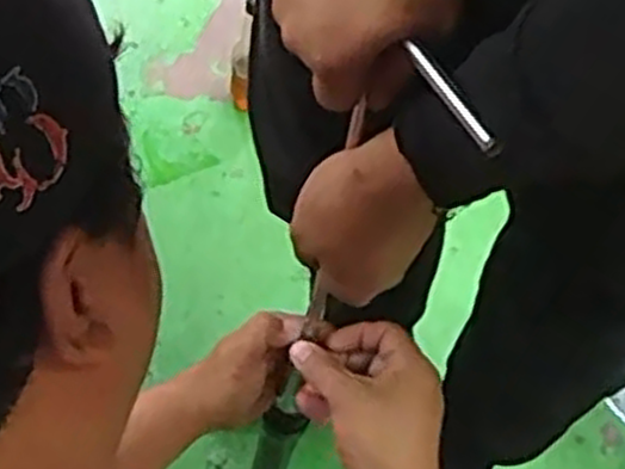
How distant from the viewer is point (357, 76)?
45.6 cm

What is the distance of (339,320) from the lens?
0.677 m

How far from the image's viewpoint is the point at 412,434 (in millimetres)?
609

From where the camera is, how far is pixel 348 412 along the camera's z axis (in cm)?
62.1

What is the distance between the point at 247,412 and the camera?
2.316 feet

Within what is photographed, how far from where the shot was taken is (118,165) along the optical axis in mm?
310

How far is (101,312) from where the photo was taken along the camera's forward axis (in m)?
0.314

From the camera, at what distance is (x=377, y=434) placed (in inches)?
24.10

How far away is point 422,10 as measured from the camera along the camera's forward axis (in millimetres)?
432
